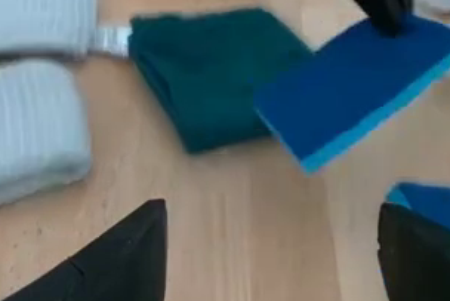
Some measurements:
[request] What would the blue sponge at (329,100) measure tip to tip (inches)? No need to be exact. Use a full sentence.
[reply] The maximum extent of the blue sponge at (329,100) is roughly 4 inches.
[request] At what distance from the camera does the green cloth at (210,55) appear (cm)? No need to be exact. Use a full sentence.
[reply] Measured from the camera, the green cloth at (210,55) is 34 centimeters away.
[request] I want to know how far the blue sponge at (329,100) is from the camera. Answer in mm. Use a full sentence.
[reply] The blue sponge at (329,100) appears at a camera distance of 259 millimeters.
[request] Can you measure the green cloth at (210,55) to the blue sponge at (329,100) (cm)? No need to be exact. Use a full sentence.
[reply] The blue sponge at (329,100) lies at a distance from the green cloth at (210,55) of about 12 centimeters.
